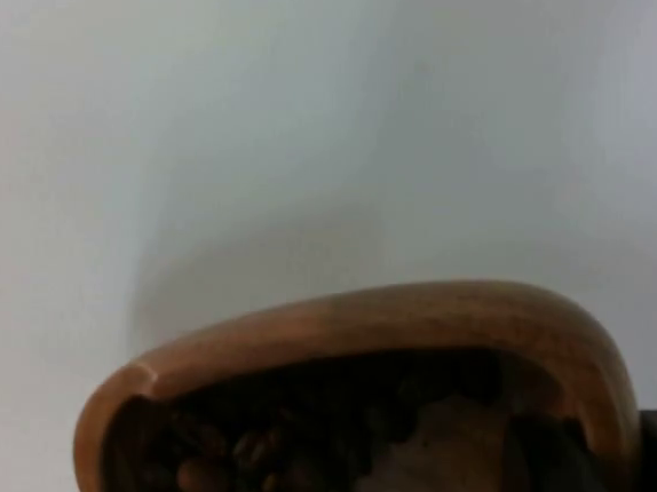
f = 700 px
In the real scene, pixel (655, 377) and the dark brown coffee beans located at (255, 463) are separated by 107 mm, point to point.
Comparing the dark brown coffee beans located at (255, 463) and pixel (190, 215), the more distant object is pixel (190, 215).
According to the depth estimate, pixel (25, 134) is 175 mm from the camera.
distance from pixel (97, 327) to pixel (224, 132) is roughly 59 mm
